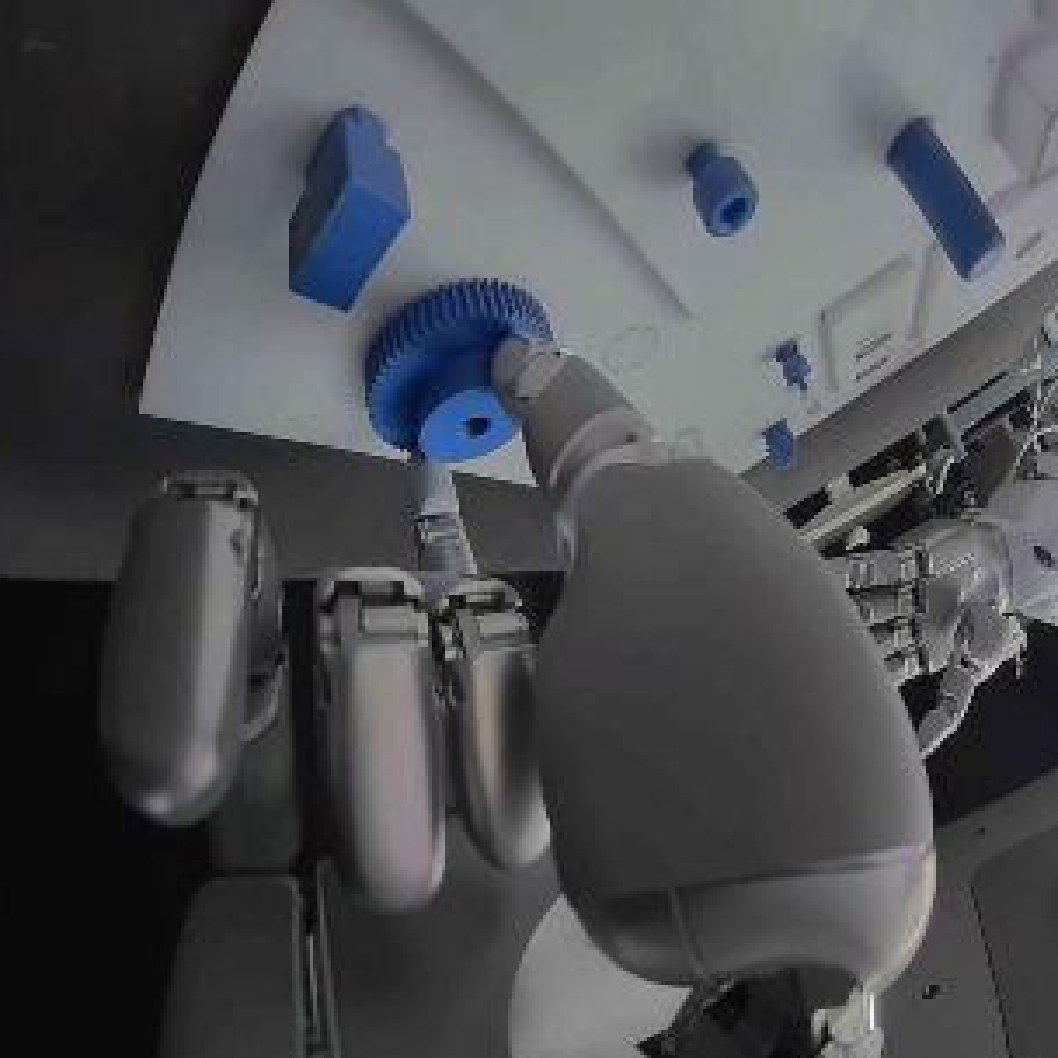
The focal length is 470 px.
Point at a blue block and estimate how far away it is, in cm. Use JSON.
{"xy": [346, 203], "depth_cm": 6.0}
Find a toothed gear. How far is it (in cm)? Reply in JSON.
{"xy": [457, 363], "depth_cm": 12.2}
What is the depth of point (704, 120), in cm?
8.1
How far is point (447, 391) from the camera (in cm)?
12.1
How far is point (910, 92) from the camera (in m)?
0.080
